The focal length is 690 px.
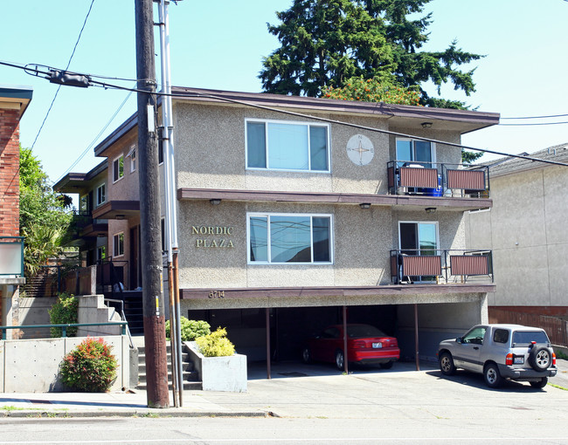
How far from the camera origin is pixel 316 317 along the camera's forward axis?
89.2 feet

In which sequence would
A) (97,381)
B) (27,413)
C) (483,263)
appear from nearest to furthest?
(27,413) < (97,381) < (483,263)

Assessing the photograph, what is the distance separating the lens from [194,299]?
19.9 m

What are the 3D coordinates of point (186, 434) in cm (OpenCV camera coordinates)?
(-150, 329, 1063)

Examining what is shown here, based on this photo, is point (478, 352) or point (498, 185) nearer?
point (478, 352)

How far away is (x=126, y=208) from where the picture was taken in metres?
21.8

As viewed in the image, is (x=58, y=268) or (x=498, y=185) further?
(x=498, y=185)

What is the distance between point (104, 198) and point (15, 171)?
11484 millimetres

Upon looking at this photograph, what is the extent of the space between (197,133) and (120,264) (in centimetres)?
826

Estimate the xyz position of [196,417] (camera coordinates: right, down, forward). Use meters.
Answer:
(-1.66, 3.69, 13.02)

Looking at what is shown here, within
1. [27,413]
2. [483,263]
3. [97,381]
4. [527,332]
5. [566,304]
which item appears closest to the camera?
[27,413]

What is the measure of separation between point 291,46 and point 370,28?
4996mm

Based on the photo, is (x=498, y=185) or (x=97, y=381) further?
(x=498, y=185)

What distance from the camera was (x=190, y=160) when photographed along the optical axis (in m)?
20.2

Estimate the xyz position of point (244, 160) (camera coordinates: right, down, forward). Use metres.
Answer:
(-1.21, -1.89, 20.88)

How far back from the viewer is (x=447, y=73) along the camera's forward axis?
140ft

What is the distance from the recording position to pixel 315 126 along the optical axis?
867 inches

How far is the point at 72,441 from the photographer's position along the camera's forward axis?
963 centimetres

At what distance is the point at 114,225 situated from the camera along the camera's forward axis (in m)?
27.2

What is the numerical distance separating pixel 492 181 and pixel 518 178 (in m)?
1.65

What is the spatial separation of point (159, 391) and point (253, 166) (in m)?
9.46

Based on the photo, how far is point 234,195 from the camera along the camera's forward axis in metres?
20.2

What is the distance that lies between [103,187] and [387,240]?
14347 mm
